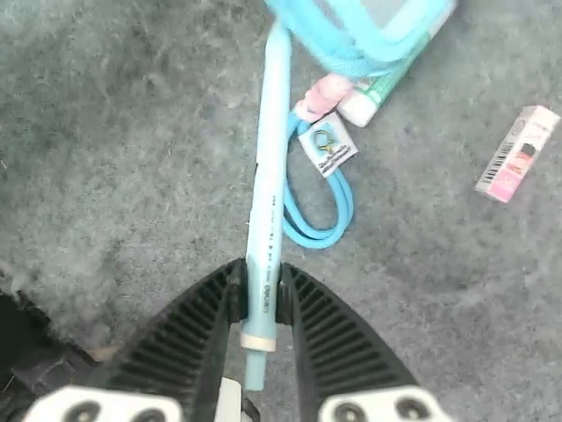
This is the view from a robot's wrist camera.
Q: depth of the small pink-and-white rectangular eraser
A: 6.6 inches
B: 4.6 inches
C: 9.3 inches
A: C: 9.3 inches
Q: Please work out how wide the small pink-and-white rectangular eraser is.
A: 0.8 inches
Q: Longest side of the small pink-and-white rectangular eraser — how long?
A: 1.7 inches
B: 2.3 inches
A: B: 2.3 inches
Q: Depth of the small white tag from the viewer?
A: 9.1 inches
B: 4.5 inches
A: A: 9.1 inches
